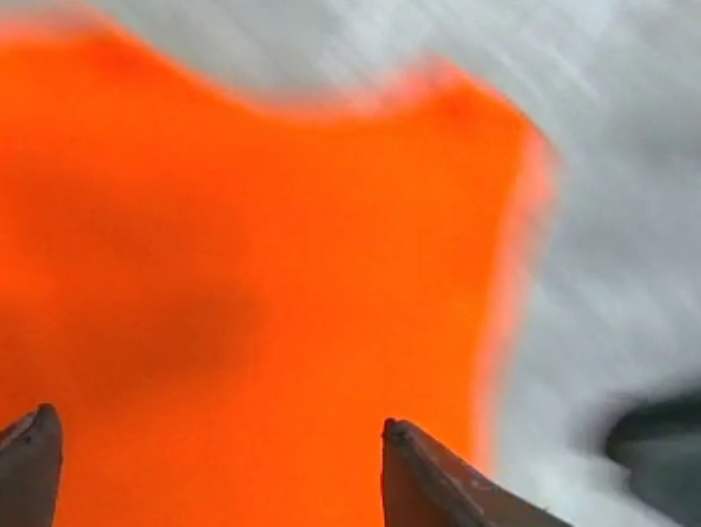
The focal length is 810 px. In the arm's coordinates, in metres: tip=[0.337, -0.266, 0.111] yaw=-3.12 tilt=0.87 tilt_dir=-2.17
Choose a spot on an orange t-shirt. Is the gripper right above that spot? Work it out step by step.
Orange t-shirt: pixel (109, 252)
Spot straight below the gripper: (57, 349)
Error right in the image ~ 0.016 m
Error up in the image ~ 0.025 m
Image right, in the arm's axes = (cos(yaw), sin(yaw)) = (cos(-3.12), sin(-3.12)) = (-1.000, -0.022)
Image up, in the arm's axes = (-sin(yaw), cos(yaw)) = (0.022, -1.000)
Move = error right * image right + error up * image up = 0.016 * (-1.000, -0.022) + 0.025 * (0.022, -1.000) = (-0.015, -0.025) m
Target = tip + move = (0.337, -0.266) + (-0.015, -0.025) = (0.322, -0.291) m
Distance to move = sqrt((-0.015)**2 + (-0.025)**2) = 0.029 m
Lined up (within 0.02 m)? 0.029 >= 0.02, so no
